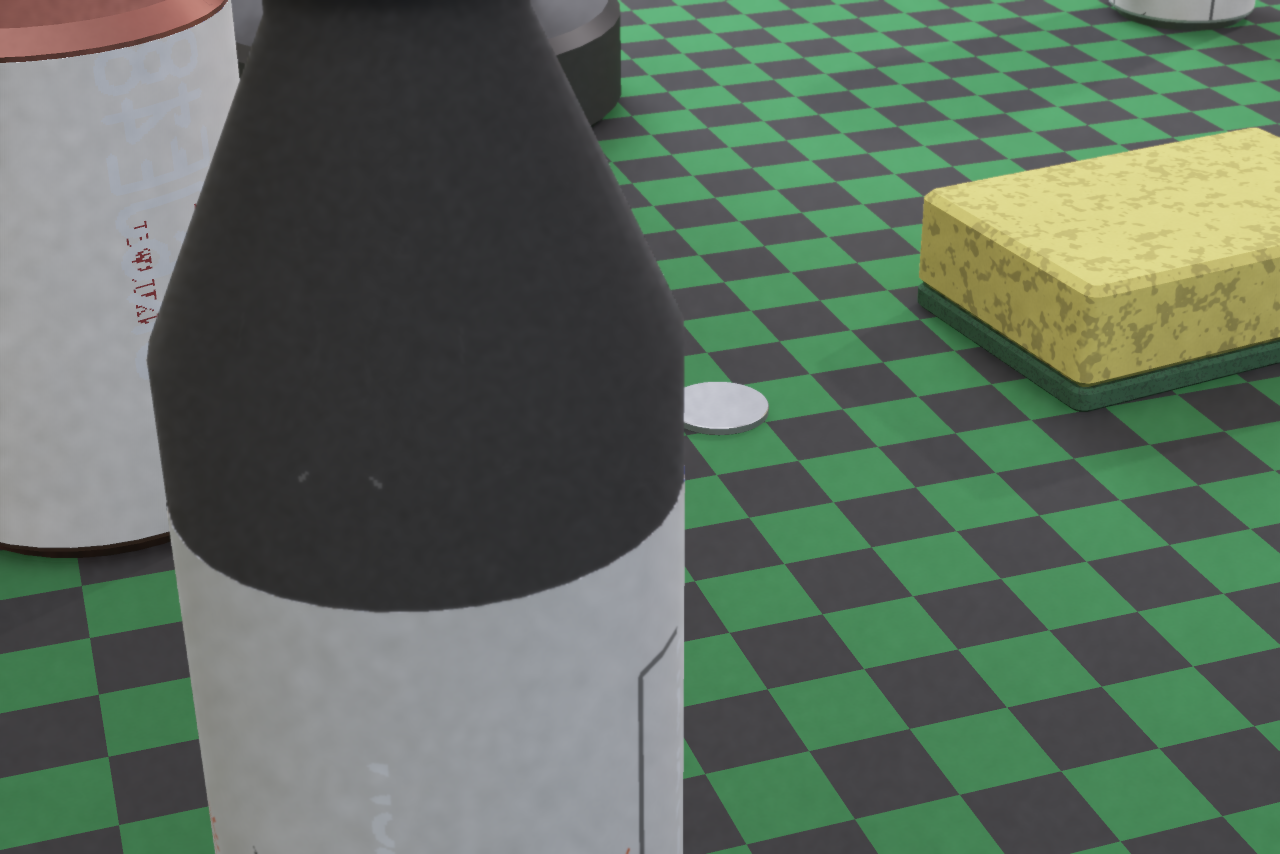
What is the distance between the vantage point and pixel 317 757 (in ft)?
0.656

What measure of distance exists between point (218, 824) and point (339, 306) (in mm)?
72

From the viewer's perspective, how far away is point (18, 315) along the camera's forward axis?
364 millimetres

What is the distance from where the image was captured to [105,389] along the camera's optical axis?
0.374 m

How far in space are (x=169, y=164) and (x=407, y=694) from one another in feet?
0.648

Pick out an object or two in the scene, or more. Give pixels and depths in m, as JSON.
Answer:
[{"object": "sponge", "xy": [1116, 267], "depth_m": 0.443}]

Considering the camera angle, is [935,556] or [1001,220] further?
[1001,220]

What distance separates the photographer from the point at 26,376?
370 mm

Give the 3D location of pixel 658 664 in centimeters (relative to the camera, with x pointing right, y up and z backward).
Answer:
(0.2, -2.6, -21.1)

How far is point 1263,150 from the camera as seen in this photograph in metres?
0.510

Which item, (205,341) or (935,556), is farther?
(935,556)

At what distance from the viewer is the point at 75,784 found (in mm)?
330

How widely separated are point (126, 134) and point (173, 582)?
90 mm

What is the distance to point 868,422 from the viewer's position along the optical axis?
44.4 cm

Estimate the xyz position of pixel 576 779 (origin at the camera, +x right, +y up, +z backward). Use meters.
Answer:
(-0.007, -0.037, -0.205)

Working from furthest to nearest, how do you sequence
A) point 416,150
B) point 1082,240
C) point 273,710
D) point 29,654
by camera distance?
point 1082,240 > point 29,654 > point 273,710 > point 416,150

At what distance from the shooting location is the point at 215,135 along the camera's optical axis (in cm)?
37.3

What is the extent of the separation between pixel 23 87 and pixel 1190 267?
0.257m
